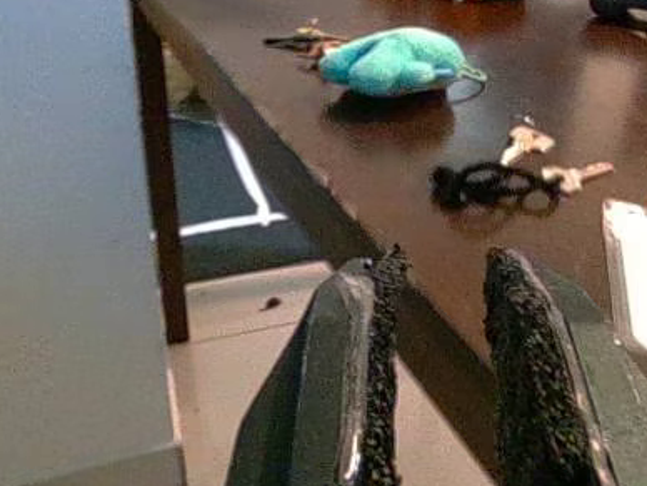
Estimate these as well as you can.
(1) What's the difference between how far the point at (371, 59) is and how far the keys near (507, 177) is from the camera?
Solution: 90 mm
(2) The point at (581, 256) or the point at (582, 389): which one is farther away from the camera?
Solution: the point at (581, 256)
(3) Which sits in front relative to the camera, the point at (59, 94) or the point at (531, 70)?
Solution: the point at (531, 70)
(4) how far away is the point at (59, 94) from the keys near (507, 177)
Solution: 486 mm
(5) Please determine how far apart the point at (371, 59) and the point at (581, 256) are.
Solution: 216 mm
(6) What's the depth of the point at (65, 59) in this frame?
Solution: 656 mm
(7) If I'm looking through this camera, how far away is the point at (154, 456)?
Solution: 924 mm
